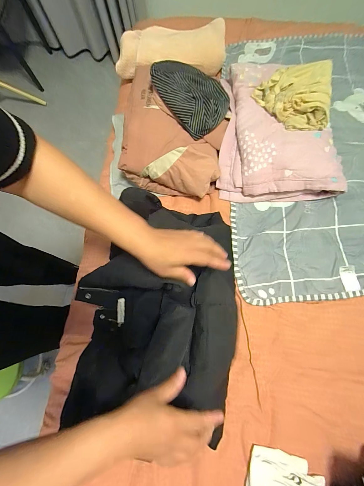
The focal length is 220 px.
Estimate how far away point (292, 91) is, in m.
0.60
